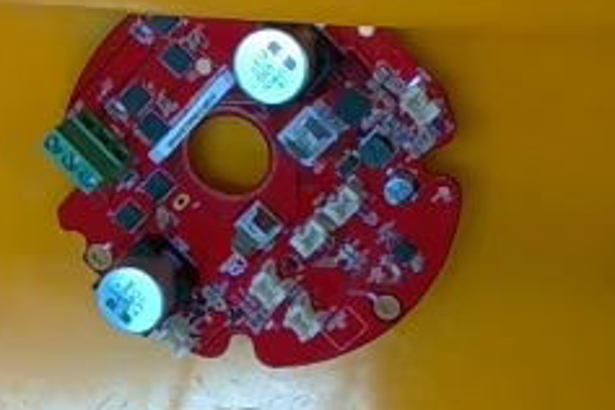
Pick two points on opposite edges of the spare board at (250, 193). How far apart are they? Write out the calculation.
Real span ≈ 8.6 cm
Endpoints: (74, 184), (460, 204)
Span in pixels = √((460 - 74)² + (204 - 184)²) = 387 px
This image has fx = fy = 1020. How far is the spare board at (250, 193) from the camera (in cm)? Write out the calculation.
Distance from the camera = focal length × real span / span in pixels = 1020 × 8.6 / 387 = 22.7 cm
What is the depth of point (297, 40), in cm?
20.5
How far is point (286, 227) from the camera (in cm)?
23.2
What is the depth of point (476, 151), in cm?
23.8
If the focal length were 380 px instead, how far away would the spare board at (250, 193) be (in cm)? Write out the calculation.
Distance from the camera = focal length × real span / span in pixels = 380 × 8.6 / 387 = 8.4 cm
